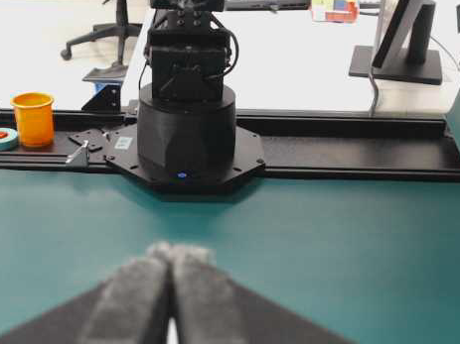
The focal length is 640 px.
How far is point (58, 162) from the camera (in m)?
0.85
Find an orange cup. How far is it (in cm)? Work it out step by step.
Position in the image: (33, 118)
Edges: (15, 120), (53, 120)
Size in pixels = 53 - 15 = 38 px
True size: about 5.1 cm
Distance from the camera = focal length * true size / size in pixels = 640 * 5.1 / 38 = 85.9 cm
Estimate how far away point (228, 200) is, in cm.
77.5
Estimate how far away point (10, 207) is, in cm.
75.0
